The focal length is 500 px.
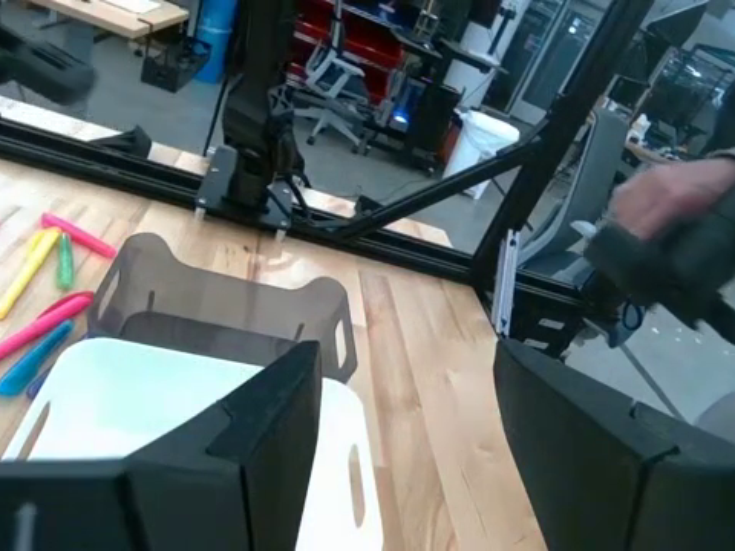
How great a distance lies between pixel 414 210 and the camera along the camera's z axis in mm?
700

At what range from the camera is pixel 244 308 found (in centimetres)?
48.9

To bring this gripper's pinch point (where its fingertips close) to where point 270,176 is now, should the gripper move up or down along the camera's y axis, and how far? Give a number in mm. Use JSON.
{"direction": "up", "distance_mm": 148}

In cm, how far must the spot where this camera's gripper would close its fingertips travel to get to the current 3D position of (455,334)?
54.0

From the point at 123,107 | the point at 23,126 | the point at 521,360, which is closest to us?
the point at 521,360

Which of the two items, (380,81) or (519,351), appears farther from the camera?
(380,81)

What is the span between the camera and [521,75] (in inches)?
172.86

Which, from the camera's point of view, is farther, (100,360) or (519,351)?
(100,360)

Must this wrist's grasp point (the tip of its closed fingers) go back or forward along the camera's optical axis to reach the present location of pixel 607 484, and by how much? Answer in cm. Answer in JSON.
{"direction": "back", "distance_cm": 4.4}

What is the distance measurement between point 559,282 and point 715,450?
2.779 ft

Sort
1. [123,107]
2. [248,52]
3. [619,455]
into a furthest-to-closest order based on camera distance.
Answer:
[123,107], [248,52], [619,455]

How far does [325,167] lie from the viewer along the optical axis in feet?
10.89

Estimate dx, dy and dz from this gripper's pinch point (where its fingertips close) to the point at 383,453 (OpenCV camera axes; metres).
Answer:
(0.004, 0.136, 0.322)

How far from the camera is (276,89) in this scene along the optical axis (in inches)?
22.58

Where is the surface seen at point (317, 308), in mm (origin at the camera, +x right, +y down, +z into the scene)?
(-49, 33, 493)

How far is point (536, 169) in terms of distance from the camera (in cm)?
66.9

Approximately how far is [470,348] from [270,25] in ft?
1.44

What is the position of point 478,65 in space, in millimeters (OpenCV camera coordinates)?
(792, -1502, 3539)

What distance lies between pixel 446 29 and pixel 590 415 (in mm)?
3954

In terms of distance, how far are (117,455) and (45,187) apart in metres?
0.39

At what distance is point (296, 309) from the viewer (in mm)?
493

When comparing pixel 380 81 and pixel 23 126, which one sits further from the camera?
pixel 380 81

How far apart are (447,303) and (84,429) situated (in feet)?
1.57

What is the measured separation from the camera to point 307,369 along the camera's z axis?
0.09m

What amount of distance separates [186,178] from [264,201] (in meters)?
0.12

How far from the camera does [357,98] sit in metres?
3.68

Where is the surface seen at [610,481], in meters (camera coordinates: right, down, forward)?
(0.032, 0.027, 0.065)
